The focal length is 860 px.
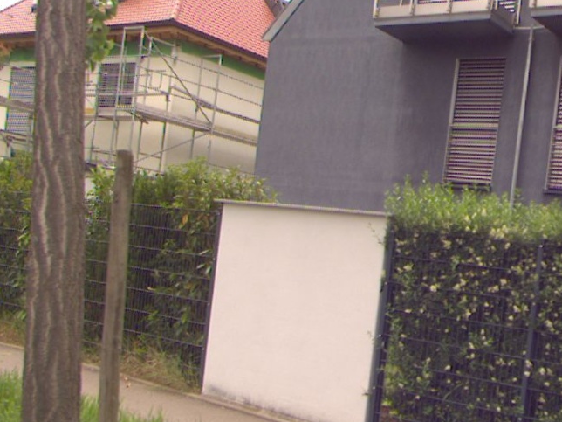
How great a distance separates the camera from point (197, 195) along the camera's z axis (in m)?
8.68

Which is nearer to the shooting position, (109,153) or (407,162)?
(407,162)

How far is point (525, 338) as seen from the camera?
236 inches

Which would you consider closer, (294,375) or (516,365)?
(516,365)

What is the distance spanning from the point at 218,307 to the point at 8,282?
11.5 feet

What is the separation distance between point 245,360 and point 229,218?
123cm

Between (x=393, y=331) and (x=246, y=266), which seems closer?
(x=393, y=331)

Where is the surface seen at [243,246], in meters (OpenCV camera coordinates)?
(-0.31, 0.31, 7.94)

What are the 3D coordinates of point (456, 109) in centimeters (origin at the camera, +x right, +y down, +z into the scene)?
(317, -179, 1558)

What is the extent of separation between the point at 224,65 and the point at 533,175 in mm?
14322

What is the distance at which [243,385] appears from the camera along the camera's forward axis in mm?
7750

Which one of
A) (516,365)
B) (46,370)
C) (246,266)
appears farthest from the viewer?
(246,266)

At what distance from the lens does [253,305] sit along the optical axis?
7769mm

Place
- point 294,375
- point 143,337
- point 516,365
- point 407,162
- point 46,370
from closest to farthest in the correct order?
1. point 46,370
2. point 516,365
3. point 294,375
4. point 143,337
5. point 407,162

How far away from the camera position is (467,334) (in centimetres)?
635

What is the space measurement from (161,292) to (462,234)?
3423 millimetres

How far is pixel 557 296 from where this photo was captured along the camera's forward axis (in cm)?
581

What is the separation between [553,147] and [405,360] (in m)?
8.60

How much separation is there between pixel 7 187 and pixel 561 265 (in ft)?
23.5

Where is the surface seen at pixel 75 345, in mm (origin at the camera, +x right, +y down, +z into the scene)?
(-852, 562, 3935)

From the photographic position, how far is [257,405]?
757 cm

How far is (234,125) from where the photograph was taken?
89.3ft

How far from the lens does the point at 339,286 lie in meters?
7.11
